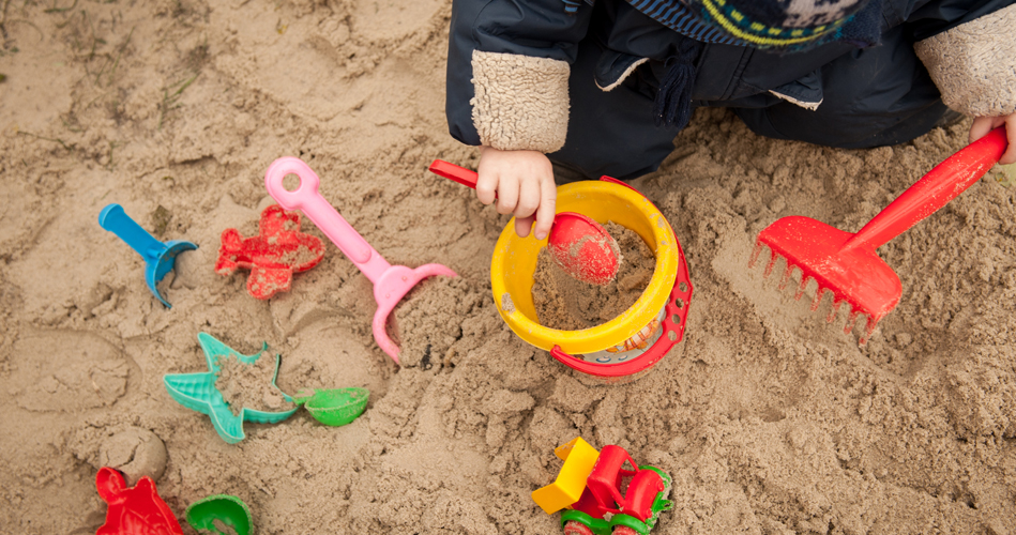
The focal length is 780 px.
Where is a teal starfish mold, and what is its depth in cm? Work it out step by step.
Location: (213, 398)
Endpoints: (170, 373), (276, 423)
Size in the image = √((276 − 170)² + (423 − 373)²) = 117 px
Physical size ≈ 9.8 cm
Distance = focal length × physical size / size in the image = 780 × 9.8 / 117 = 65.3 cm
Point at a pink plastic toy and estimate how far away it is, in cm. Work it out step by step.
Location: (350, 244)
Endpoints: (275, 161), (397, 362)
Size in the image = √((397 − 275)² + (362 − 161)²) = 235 px
Physical size ≈ 20.7 cm
Distance = focal length × physical size / size in the image = 780 × 20.7 / 235 = 68.7 cm
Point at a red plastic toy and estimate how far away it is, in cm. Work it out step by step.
Location: (270, 253)
Endpoints: (215, 269), (319, 239)
Size in the image = √((319 − 215)² + (269 − 239)²) = 108 px
Physical size ≈ 9.8 cm
Distance = focal length × physical size / size in the image = 780 × 9.8 / 108 = 70.8 cm
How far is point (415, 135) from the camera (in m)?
0.765
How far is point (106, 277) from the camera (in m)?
0.731
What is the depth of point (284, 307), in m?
0.704
